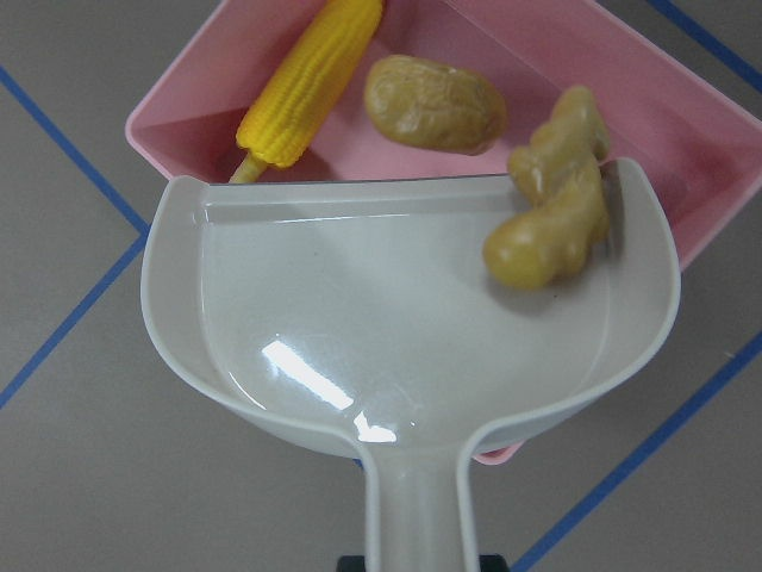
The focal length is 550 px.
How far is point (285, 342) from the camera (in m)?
0.233
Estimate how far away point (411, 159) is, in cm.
43.3
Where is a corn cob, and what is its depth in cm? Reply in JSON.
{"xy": [279, 125], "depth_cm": 40.4}
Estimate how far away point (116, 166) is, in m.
0.481
